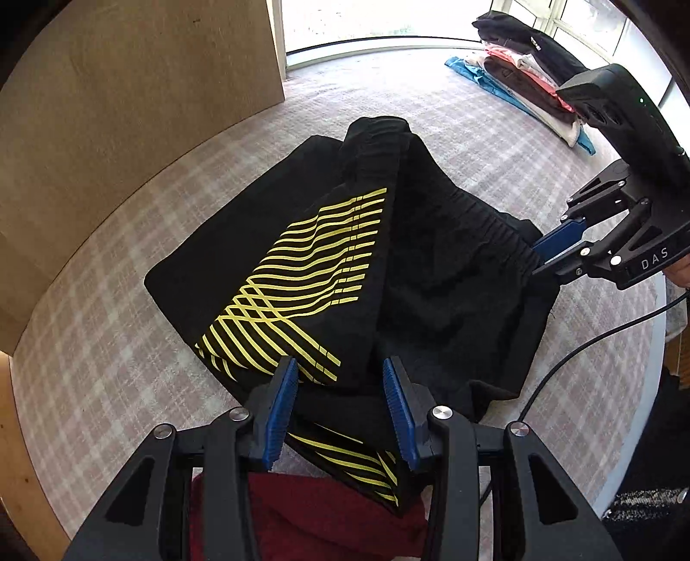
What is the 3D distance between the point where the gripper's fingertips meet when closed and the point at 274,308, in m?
0.045

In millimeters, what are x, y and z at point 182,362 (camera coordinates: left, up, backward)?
(104, -46, -147)

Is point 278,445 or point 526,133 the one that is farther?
point 526,133

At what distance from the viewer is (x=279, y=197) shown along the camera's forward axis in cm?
18.6

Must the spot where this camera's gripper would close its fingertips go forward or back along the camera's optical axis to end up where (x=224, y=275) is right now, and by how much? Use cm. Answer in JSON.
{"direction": "forward", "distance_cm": 3.0}

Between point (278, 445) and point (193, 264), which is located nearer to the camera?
point (278, 445)

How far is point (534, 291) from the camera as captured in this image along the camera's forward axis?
145 mm

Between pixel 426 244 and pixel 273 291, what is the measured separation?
0.317 ft

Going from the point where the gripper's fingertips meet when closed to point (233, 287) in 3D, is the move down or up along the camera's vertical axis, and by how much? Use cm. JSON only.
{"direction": "up", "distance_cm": 3.7}

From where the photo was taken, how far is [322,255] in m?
0.151

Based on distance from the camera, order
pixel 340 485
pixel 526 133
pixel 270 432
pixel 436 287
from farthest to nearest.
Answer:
pixel 526 133
pixel 436 287
pixel 340 485
pixel 270 432

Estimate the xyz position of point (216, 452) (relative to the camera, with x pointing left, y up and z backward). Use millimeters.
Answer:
(33, -42, -54)

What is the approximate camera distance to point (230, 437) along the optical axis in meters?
0.061

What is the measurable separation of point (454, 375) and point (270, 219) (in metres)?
0.154

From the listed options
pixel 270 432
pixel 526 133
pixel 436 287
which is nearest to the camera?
pixel 270 432

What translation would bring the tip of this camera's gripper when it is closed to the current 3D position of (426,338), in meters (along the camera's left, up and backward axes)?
(-0.046, 0.010, -0.006)

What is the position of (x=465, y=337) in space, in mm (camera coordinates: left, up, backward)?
(-70, -26, -137)

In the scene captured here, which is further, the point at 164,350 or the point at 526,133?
the point at 526,133

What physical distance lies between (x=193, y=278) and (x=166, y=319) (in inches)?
1.45

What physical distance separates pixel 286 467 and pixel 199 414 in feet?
0.208

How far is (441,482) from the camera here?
47 mm

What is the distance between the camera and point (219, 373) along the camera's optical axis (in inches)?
5.24

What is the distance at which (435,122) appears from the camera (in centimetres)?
24.7

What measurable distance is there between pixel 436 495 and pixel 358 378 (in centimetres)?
7.4

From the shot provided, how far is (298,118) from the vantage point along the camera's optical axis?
0.790ft

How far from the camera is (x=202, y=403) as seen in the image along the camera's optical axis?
13.8 centimetres
